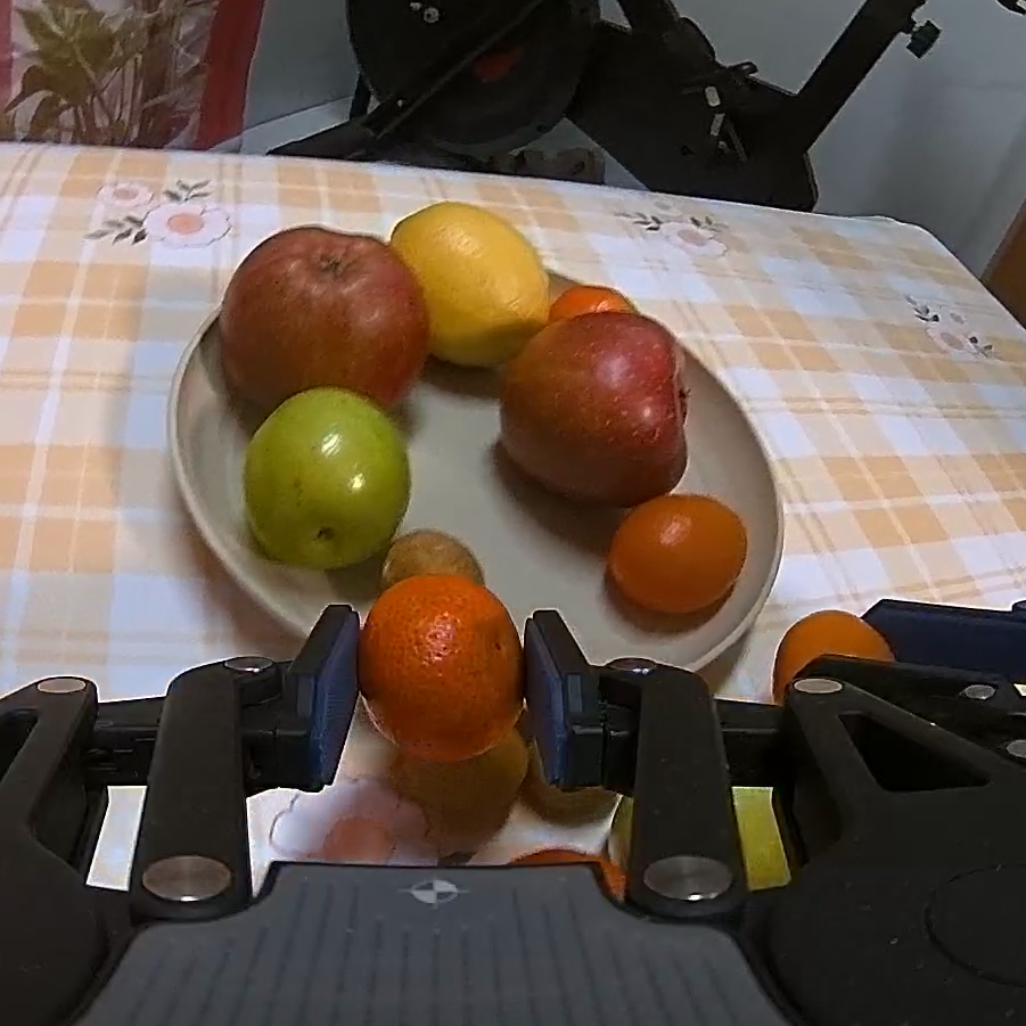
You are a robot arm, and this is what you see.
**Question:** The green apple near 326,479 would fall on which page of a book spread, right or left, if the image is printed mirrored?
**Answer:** right

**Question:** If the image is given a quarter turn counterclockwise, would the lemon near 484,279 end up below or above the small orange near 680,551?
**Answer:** below

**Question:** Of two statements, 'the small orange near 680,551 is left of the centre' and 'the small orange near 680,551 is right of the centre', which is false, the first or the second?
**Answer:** the first

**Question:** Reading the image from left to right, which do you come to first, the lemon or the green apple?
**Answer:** the green apple

